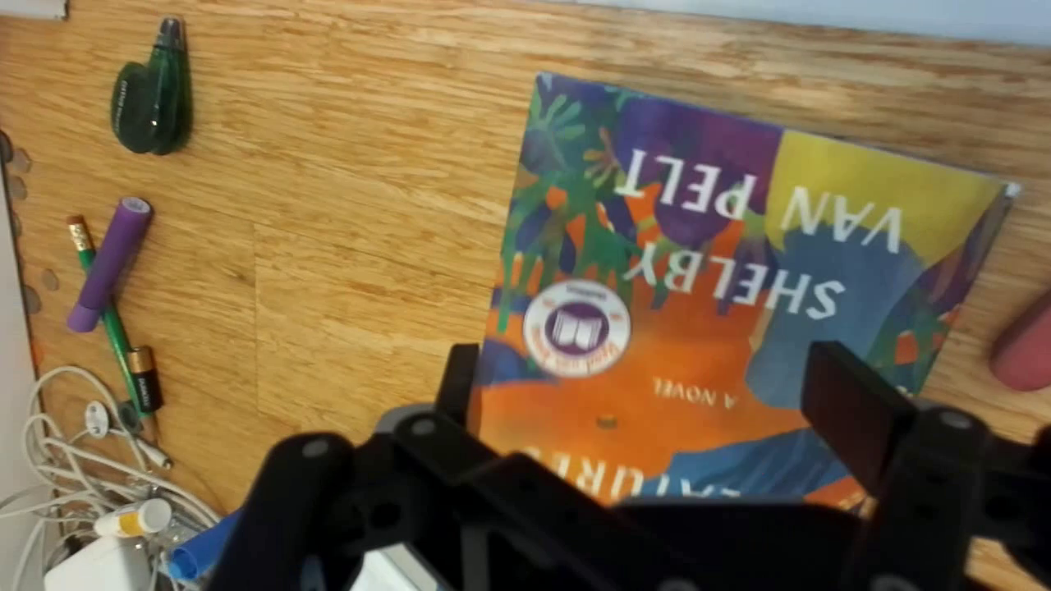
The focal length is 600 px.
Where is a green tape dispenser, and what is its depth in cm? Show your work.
Pixel: (151, 109)
Edge pixels: (114, 86), (190, 86)
Size in the image = 190 - 114 = 76 px
Physical size ≈ 4.6 cm
Distance from the camera = focal length * physical size / size in the image = 600 * 4.6 / 76 = 36.3 cm
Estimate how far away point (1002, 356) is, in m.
0.226
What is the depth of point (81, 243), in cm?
43.8
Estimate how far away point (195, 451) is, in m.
0.457
